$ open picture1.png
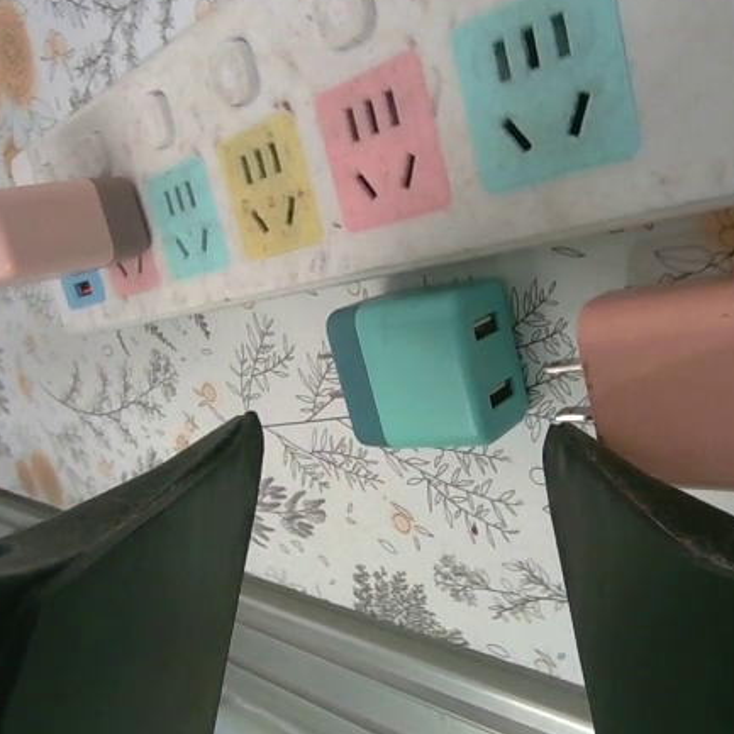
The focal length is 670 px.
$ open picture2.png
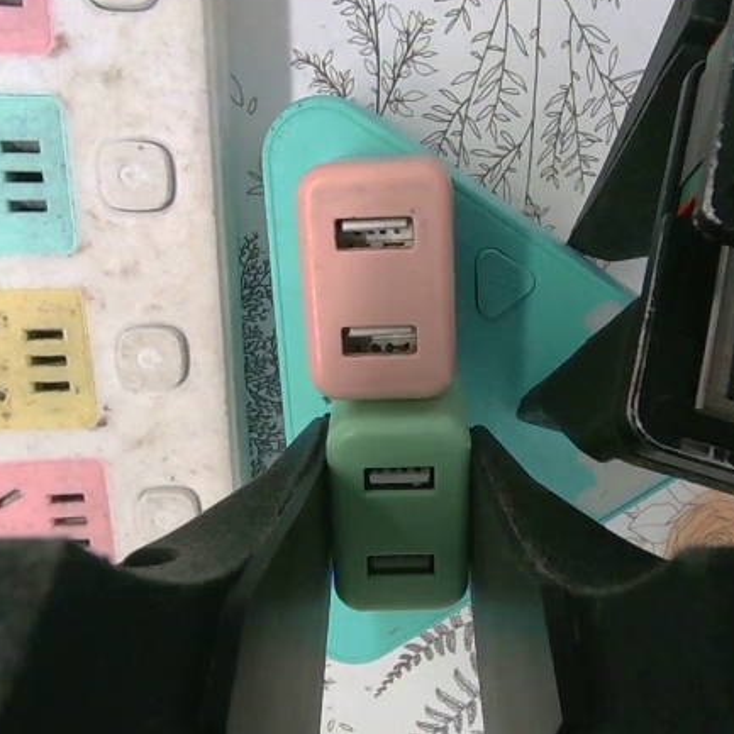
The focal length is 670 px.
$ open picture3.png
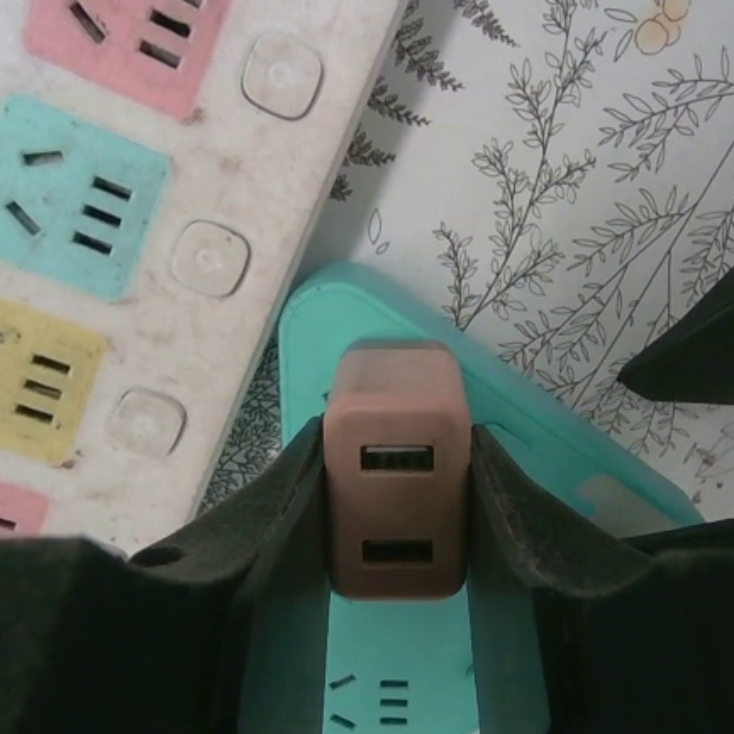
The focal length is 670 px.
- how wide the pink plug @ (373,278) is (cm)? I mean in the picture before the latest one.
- 2.5 cm, roughly.
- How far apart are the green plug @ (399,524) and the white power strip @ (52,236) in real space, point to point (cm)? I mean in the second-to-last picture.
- My estimate is 10.1 cm.
